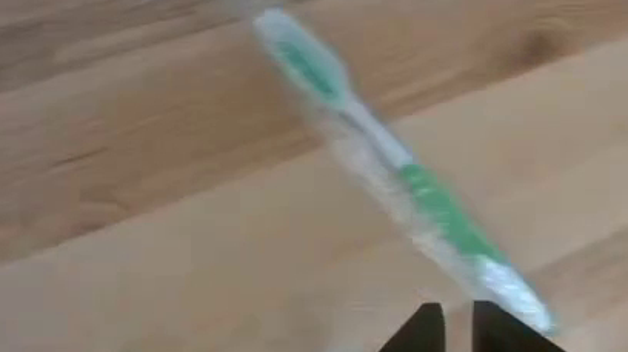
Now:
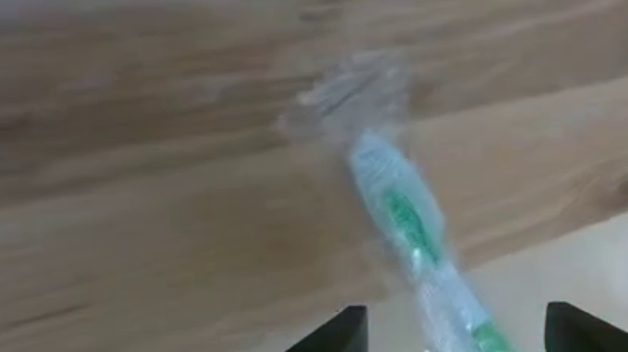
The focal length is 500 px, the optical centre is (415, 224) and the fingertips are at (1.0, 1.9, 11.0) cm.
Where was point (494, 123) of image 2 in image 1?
out of view
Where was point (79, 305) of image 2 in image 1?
[96, 149]
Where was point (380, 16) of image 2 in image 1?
out of view
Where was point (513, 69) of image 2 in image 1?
out of view
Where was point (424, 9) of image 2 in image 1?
out of view
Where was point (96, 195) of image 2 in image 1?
[92, 71]
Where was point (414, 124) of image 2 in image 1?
[312, 3]
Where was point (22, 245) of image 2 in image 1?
[51, 107]
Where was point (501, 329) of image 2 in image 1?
[434, 176]
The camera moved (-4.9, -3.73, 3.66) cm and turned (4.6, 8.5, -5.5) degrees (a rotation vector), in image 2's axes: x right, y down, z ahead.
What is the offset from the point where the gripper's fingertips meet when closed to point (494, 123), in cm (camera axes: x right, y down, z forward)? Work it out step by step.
In image 1: out of view, so can't triangulate
Estimated depth ~ 12.9 cm
Right of the camera = (x - centre x) * depth / focal length = (494 - 415) * 12.9 / 500 = 2.0 cm
Down from the camera = (y - centre y) * depth / focal length = (123 - 224) * 12.9 / 500 = -2.6 cm
From the fingertips = (right, down, depth) - fingertips = (2.0, -2.6, 12.9) - (1.0, 1.9, 11.0) = (1.0, -4.5, 1.9) cm
If I closed now, would that point be between the fingertips? no
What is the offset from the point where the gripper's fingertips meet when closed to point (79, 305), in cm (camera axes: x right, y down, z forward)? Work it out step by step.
In image 1: (96, 149)
Lens distortion: small
Corrected for the turn = (96, 149) rotated by (-4.6, -8.5, 5.5) degrees = (-7, 146)
Parallax in y = 146 - 305 = -159 px
Pixels from centre = 146 - 224 = -78 px
Depth = (focal length * move down - pixels from centre * move ahead) / parallax = (500 * (-3.73) - (-78) * 3.66) / (-159) = (-1865 - (-285.48)) / (-159) = -1579.52 / (-159) = 9.9 cm
Right of the camera = (x - centre x) * depth / focal length = (79 - 415) * 9.9 / 500 = -6.7 cm
Down from the camera = (y - centre y) * depth / focal length = (305 - 224) * 9.9 / 500 = 1.6 cm
From the fingertips = (right, down, depth) - fingertips = (-6.7, 1.6, 9.9) - (1.0, 1.9, 11.0) = (-7.7, -0.3, -1.1) cm
If I closed now, would that point be between the fingertips? no
